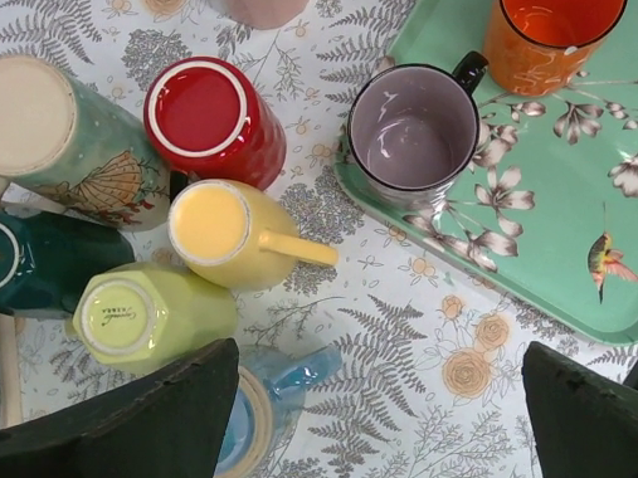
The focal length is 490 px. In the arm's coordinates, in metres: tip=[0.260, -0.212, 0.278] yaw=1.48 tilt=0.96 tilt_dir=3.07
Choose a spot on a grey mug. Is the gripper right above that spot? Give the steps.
Grey mug: at (413, 120)
Going straight down, the gripper lands at: (386, 340)
Offset right in the picture ≈ 0.020 m
Offset up in the picture ≈ 0.181 m
Picture right, in the arm's axes = (cos(yaw), sin(yaw)) = (cos(1.48), sin(1.48)) = (0.091, 0.996)
Picture up, in the arm's axes = (-sin(yaw), cos(yaw)) = (-0.996, 0.091)
Move = offset right * picture right + offset up * picture up = 0.020 * (0.091, 0.996) + 0.181 * (-0.996, 0.091) = (-0.178, 0.036) m
New position = tip + move = (0.260, -0.212) + (-0.178, 0.036) = (0.082, -0.176) m
Length of the move = sqrt((-0.178)^2 + 0.036^2) = 0.182 m
Lined up (within 0.02 m)? 0.182 >= 0.02, so no
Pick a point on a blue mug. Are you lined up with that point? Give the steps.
Blue mug: at (276, 381)
Going straight down, the gripper lands at: (386, 340)
Offset right in the picture ≈ -0.070 m
Offset up in the picture ≈ -0.026 m
Picture right, in the arm's axes = (cos(yaw), sin(yaw)) = (cos(1.48), sin(1.48)) = (0.091, 0.996)
Picture up, in the arm's axes = (-sin(yaw), cos(yaw)) = (-0.996, 0.091)
Move = offset right * picture right + offset up * picture up = -0.070 * (0.091, 0.996) + (-0.026) * (-0.996, 0.091) = (0.020, -0.072) m
New position = tip + move = (0.260, -0.212) + (0.020, -0.072) = (0.280, -0.284) m
Length of the move = sqrt(0.020^2 + (-0.072)^2) = 0.075 m
Lined up (within 0.02 m)? 0.075 >= 0.02, so no
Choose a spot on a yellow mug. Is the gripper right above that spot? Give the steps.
Yellow mug: at (232, 233)
Going straight down, the gripper lands at: (386, 340)
Offset right in the picture ≈ -0.100 m
Offset up in the picture ≈ 0.068 m
Picture right, in the arm's axes = (cos(yaw), sin(yaw)) = (cos(1.48), sin(1.48)) = (0.091, 0.996)
Picture up, in the arm's axes = (-sin(yaw), cos(yaw)) = (-0.996, 0.091)
Move = offset right * picture right + offset up * picture up = -0.100 * (0.091, 0.996) + 0.068 * (-0.996, 0.091) = (-0.077, -0.093) m
New position = tip + move = (0.260, -0.212) + (-0.077, -0.093) = (0.183, -0.305) m
Length of the move = sqrt((-0.077)^2 + (-0.093)^2) = 0.121 m
Lined up (within 0.02 m)? 0.121 >= 0.02, so no
